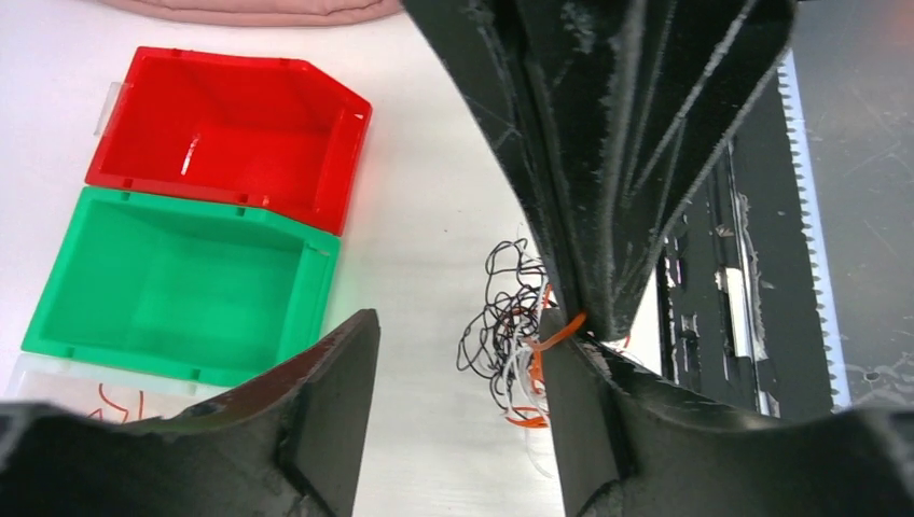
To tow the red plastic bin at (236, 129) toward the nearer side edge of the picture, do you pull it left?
Yes.
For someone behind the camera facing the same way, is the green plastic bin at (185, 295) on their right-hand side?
No.
